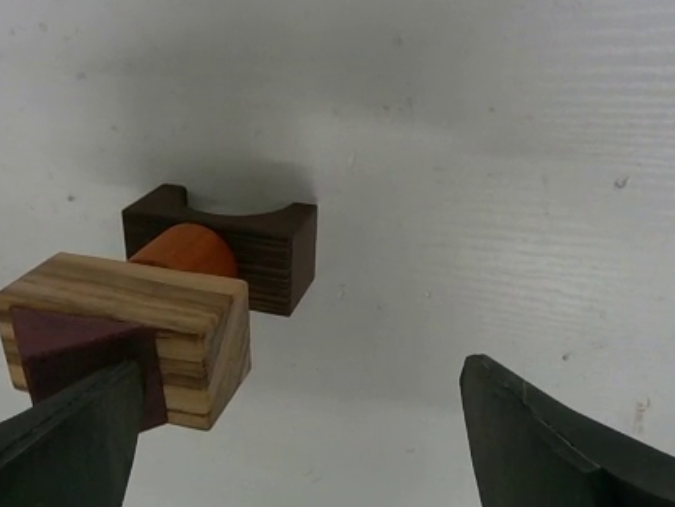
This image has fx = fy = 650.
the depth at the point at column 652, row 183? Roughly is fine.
About 19 cm from the camera.
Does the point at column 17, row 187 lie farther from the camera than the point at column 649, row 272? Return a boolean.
True
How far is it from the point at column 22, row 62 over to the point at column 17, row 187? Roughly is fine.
5 cm or so.
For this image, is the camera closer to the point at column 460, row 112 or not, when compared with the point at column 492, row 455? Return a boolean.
False
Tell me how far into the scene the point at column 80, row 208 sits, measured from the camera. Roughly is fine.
25 cm or so.
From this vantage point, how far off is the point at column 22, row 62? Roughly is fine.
Estimated at 23 cm.
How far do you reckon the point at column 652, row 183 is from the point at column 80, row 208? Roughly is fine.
Close to 20 cm.
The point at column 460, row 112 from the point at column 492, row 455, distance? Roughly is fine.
~11 cm
